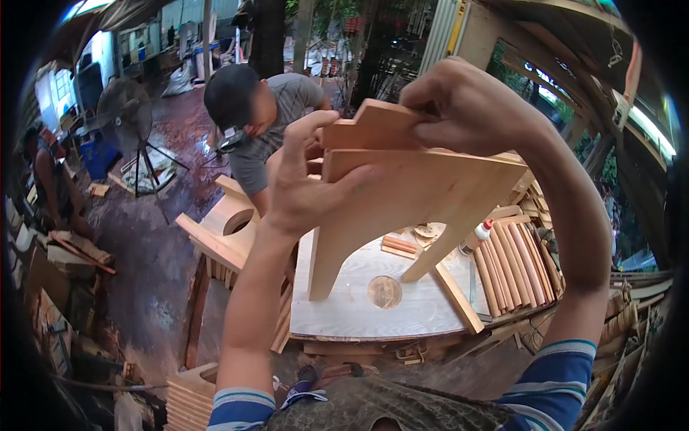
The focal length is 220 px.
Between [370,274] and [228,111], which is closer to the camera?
[228,111]

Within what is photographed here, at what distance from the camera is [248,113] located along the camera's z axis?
52.3cm

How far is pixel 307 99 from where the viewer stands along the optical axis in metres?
0.790

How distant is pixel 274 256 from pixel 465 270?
801mm

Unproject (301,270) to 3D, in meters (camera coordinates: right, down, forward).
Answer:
(-0.134, 0.184, 0.664)

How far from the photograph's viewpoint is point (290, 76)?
722 millimetres

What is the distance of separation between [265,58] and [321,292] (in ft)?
7.166

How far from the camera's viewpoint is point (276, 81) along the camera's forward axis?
0.707m

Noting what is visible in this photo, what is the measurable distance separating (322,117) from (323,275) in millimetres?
372

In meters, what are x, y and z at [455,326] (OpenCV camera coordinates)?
(0.377, 0.391, 0.609)

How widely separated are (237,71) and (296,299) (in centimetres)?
66.4

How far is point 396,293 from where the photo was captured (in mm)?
679

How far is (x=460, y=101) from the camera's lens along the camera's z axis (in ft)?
0.425

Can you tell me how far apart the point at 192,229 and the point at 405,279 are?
0.921 m

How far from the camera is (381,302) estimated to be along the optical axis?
0.646 metres

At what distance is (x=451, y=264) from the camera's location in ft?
2.555

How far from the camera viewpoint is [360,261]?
0.742 metres

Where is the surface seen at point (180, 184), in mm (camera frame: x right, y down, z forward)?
(-1869, -308, 1999)

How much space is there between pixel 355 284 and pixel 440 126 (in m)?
0.601
